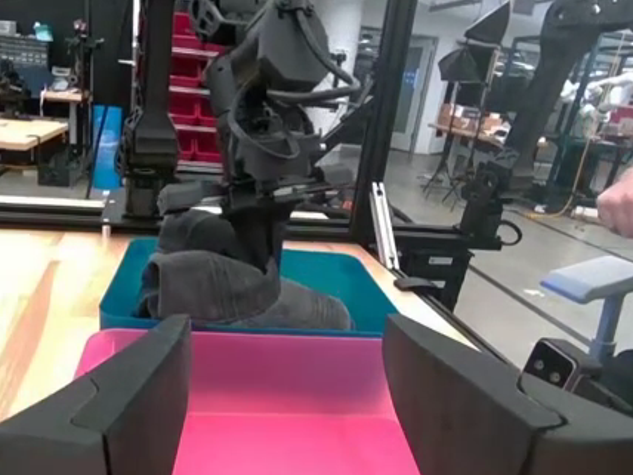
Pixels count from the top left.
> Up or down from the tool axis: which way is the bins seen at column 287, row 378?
To aim directly at the bins seen at column 287, row 378, the end effector must shift, in its own frame, down.
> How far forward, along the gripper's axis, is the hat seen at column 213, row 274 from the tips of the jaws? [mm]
Measured along the approach axis, the fingertips are short of the hat seen at column 213, row 274 by 251 mm.
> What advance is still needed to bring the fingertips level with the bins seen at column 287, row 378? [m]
Along the tool axis, the bins seen at column 287, row 378 sits beyond the tool tip by 0.225 m.
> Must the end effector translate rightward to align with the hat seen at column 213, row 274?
No
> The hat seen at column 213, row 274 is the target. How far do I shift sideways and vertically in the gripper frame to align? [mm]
The sideways and vertical offset from the gripper's axis to the hat seen at column 213, row 274 is 37 mm left and 87 mm down.
